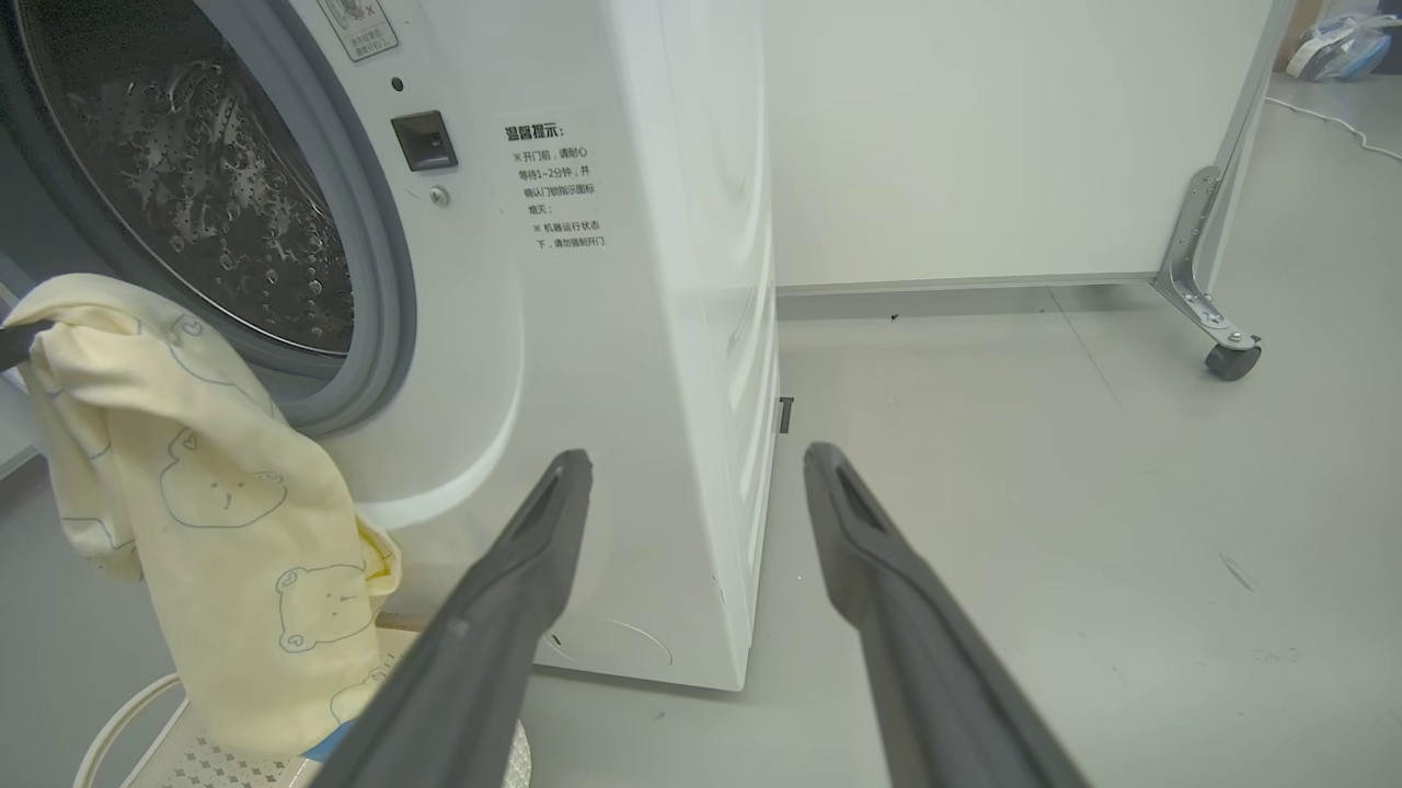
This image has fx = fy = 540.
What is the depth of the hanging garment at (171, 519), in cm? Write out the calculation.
Actual size ≈ 12.6 cm
Edge pixels: (104, 568), (295, 430)
Size in the image = sqrt((295 - 104)^2 + (568 - 430)^2) = 236 px
Depth = focal length * actual size / size in the image = 540 * 12.6 / 236 = 28.8 cm
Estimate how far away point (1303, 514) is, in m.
0.535
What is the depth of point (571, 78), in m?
0.176
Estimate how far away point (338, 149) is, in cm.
22.4
